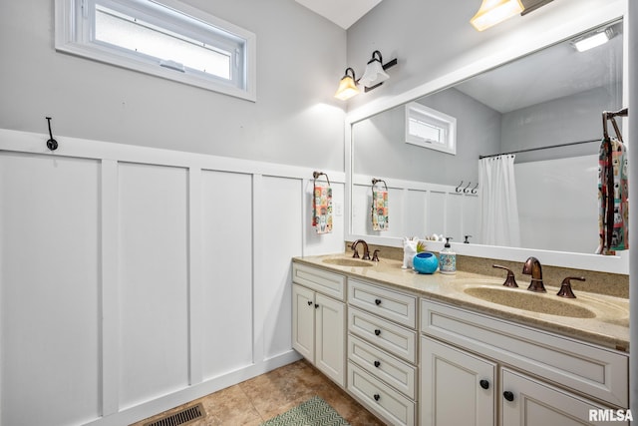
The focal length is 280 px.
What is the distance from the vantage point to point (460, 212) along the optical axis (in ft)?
5.82

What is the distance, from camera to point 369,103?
237 centimetres

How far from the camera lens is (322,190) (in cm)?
231

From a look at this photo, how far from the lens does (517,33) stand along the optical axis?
58.8 inches

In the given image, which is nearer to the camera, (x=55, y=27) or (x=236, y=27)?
(x=55, y=27)

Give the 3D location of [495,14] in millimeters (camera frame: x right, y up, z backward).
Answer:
(919, 1030, -1475)

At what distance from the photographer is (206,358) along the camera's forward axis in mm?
1867

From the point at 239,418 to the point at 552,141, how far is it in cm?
225

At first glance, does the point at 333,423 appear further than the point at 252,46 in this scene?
No

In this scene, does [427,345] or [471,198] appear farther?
[471,198]

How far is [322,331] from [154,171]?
1471 mm

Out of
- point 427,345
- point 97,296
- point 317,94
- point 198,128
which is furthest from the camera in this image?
point 317,94

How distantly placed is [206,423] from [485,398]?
146cm

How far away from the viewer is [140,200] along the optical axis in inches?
64.7

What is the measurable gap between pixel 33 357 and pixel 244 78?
2.00 metres

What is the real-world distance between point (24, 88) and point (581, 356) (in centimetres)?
252

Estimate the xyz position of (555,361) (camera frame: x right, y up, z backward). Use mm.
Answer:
(773, -485, -928)

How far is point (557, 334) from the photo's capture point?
0.92 metres

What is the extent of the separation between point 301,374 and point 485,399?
135 cm

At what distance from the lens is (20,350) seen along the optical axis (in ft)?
4.49

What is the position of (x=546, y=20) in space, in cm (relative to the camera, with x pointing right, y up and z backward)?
(112, 95, -140)

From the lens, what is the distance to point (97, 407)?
5.03 feet

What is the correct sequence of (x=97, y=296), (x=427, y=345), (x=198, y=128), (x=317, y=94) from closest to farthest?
(x=427, y=345) < (x=97, y=296) < (x=198, y=128) < (x=317, y=94)
